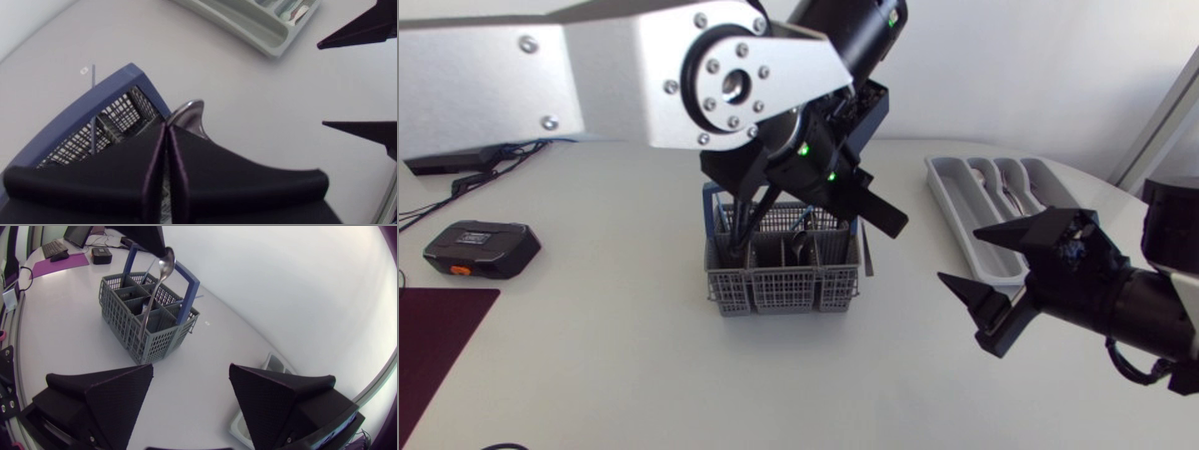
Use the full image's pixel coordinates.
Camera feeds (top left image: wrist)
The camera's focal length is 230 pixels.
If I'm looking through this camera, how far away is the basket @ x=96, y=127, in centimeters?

It's 27.7 cm away.

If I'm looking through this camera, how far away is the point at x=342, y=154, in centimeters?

It's 33.0 cm away.

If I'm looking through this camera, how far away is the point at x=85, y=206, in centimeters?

It's 3.9 cm away.

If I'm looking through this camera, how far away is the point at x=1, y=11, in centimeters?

It's 38.3 cm away.

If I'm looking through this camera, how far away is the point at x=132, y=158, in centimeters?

It's 6.4 cm away.

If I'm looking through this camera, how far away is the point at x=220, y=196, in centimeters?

It's 4.2 cm away.

